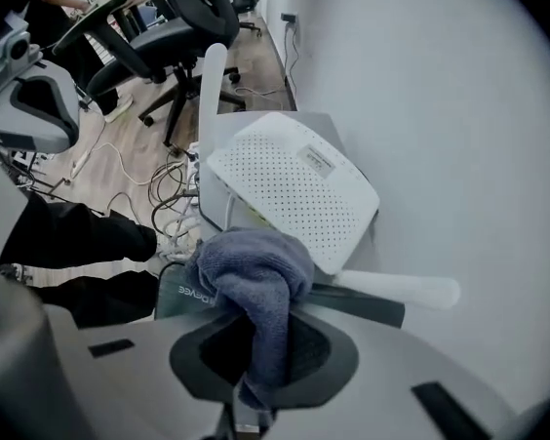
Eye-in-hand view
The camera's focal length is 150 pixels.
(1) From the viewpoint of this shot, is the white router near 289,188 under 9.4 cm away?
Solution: No
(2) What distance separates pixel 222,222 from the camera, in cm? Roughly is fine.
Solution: 16 cm
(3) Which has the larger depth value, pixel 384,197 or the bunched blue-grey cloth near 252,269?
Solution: Pixel 384,197
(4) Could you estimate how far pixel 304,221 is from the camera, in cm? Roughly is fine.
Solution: 14 cm
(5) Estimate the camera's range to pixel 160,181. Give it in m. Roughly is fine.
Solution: 0.57 m
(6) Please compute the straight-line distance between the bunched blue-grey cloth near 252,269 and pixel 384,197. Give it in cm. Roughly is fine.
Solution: 23 cm
